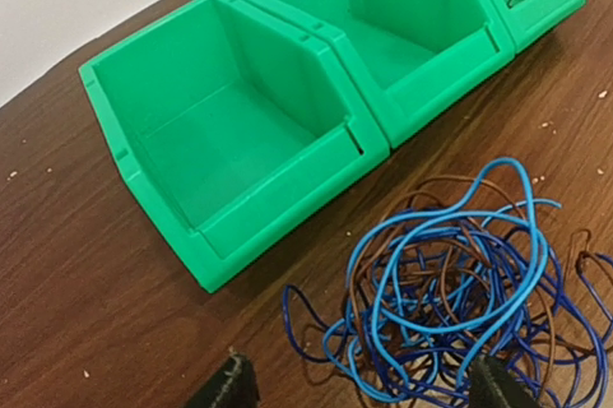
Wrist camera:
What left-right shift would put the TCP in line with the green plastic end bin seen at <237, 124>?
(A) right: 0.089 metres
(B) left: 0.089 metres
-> (B)
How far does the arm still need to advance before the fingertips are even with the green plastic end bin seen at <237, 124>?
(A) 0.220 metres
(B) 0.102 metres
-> (A)
